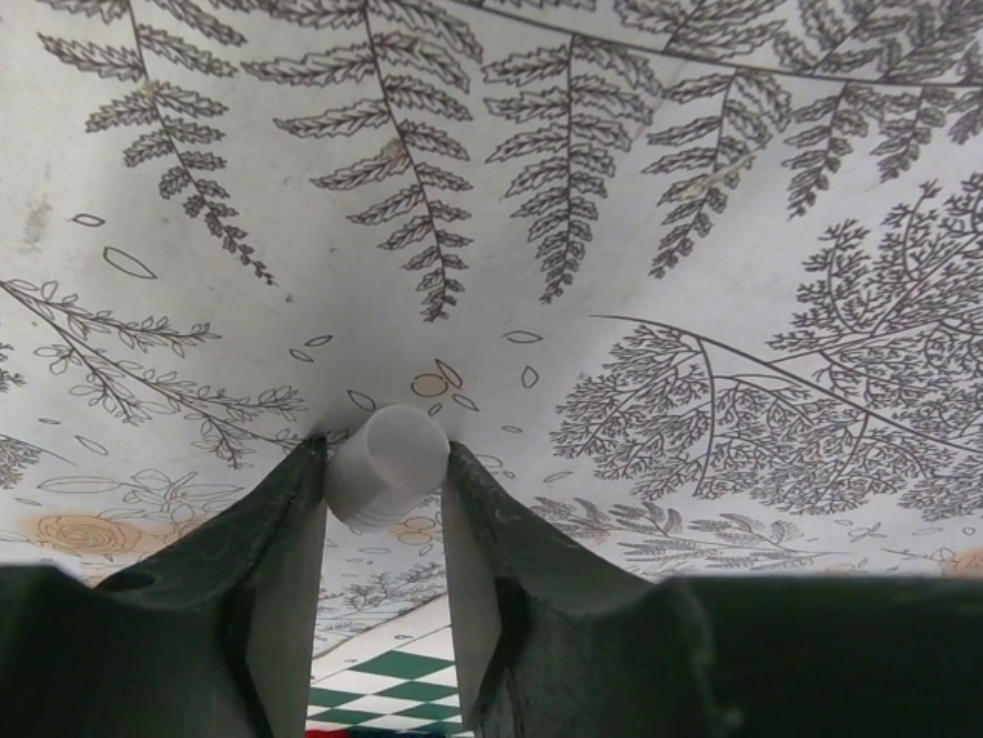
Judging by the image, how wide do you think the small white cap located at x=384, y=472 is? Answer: About 19 mm.
